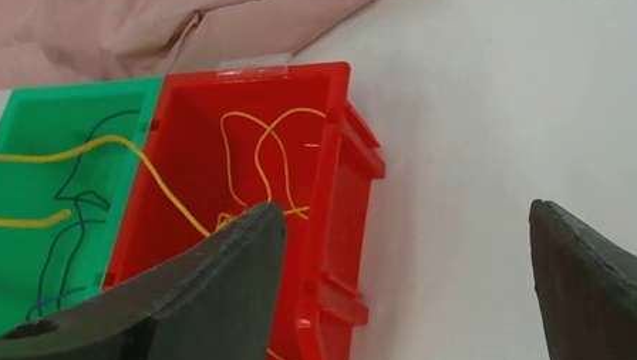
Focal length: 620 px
Q1. what depth is point 172,120 at
I need it in centimeters. A rough figure will do. Tell me briefly.
A1. The depth of point 172,120 is 37 cm.

Q2. Looking at this photo, what's the depth of point 268,214 in centimeters? A rough figure will do. Tell me briefly.
A2. In camera coordinates, point 268,214 has a depth of 14 cm.

Q3. If you stretched a string from point 265,123 straight to point 552,323, how long would it be in centimeters? A rough figure will do. Tell me briefly.
A3. Point 265,123 and point 552,323 sit about 29 cm from each other.

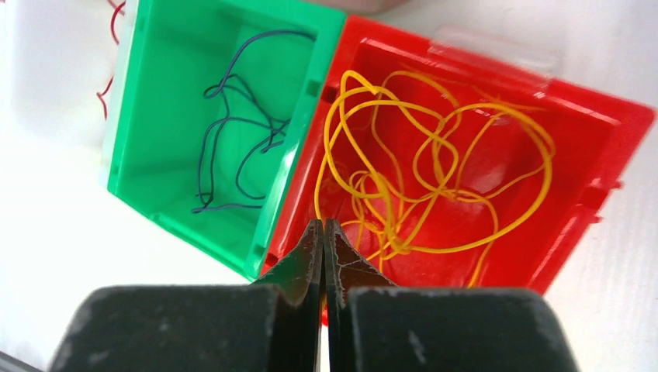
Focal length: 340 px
Q4. what depth is point 176,91 at
I need it in centimeters. A rough figure will do. Tell me briefly.
A4. The depth of point 176,91 is 22 cm.

Q5. Looking at this photo, what's the depth of point 29,247 in centimeters? A rough figure will do. Tell me briefly.
A5. In camera coordinates, point 29,247 has a depth of 39 cm.

Q6. If you stretched a string from point 176,91 straight to point 29,247, how long would it be in centimeters? A rough figure will do. Tell me briefly.
A6. Point 176,91 and point 29,247 sit about 34 cm from each other.

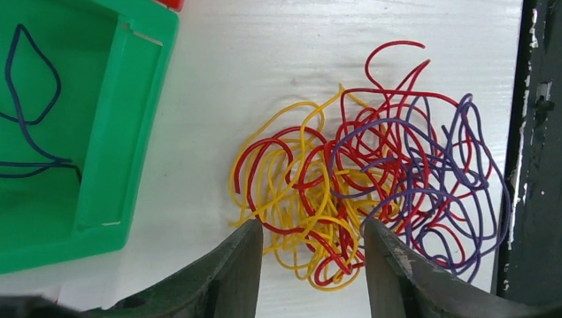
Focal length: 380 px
Q7. what depth is point 300,7 at
I need it in centimeters. A rough figure will do. Tell me briefly.
A7. The depth of point 300,7 is 22 cm.

Q8. Looking at this photo, what's the depth of point 156,65 in centimeters? A rough figure will do. Tell me briefly.
A8. In camera coordinates, point 156,65 has a depth of 19 cm.

Q9. If you stretched a string from point 558,25 straight to point 300,7, how long would it be in centimeters? A rough figure will do. Tell me briefly.
A9. Point 558,25 and point 300,7 sit about 18 cm from each other.

